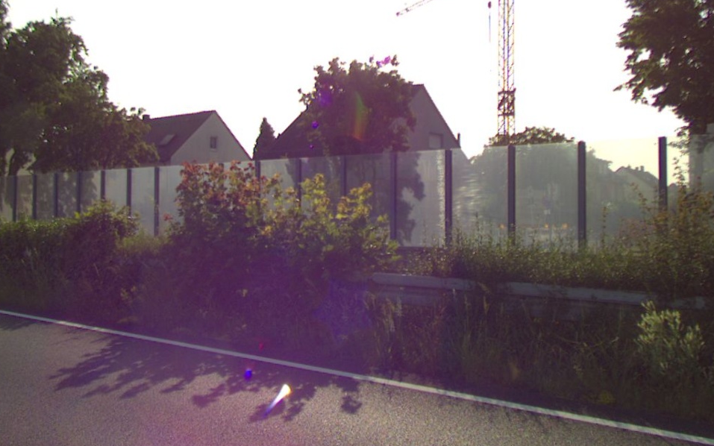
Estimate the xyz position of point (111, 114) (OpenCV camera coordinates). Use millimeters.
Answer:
(-13169, -5636, 38585)

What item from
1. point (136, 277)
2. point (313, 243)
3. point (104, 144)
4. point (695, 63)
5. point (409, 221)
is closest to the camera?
point (313, 243)

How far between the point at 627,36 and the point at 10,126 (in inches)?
1221

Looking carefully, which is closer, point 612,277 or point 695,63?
point 612,277

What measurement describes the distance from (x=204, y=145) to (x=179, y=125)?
4011 millimetres

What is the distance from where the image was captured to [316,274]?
27.3 feet

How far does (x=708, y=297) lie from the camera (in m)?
6.16

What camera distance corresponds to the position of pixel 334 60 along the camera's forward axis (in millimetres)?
29360

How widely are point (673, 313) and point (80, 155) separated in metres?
40.6

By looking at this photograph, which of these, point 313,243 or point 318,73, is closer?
point 313,243

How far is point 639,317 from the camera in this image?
20.9 feet

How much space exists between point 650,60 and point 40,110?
30.2 meters

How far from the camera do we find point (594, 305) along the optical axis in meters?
6.63

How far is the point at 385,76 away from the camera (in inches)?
1173

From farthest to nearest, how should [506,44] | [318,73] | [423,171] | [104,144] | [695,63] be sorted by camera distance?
[423,171], [506,44], [104,144], [318,73], [695,63]

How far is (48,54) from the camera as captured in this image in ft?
140

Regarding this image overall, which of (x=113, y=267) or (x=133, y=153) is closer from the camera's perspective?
(x=113, y=267)

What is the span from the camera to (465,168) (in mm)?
54509

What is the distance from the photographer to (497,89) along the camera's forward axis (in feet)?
168

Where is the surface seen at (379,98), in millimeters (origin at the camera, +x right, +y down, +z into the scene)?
(829, -4786, 29494)

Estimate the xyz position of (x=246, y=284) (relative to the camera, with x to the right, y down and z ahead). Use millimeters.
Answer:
(-1377, 735, 9148)

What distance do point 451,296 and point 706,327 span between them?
7.40 feet

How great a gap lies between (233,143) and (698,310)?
6271cm
